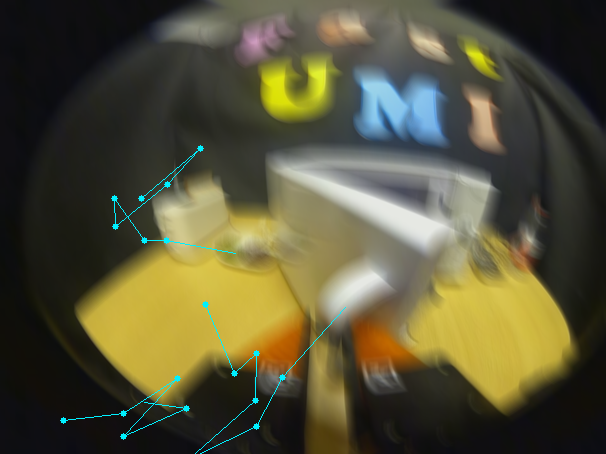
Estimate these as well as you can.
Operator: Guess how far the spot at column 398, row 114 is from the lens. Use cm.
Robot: 58.8 cm.
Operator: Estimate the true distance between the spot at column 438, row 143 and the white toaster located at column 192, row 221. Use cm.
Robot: 84.9 cm.
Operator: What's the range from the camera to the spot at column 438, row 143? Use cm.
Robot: 58.3 cm.
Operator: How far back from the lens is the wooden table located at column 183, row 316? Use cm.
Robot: 30.5 cm.
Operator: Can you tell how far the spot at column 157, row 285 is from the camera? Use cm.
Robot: 38.6 cm.
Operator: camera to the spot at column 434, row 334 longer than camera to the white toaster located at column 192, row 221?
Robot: No.
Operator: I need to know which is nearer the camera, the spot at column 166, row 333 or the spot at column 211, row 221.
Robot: The spot at column 166, row 333.
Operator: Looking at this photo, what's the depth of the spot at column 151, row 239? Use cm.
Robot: 75.3 cm.
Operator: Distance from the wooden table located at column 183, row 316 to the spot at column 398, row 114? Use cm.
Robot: 91.0 cm.
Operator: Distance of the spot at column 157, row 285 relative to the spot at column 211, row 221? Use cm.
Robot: 25.5 cm.
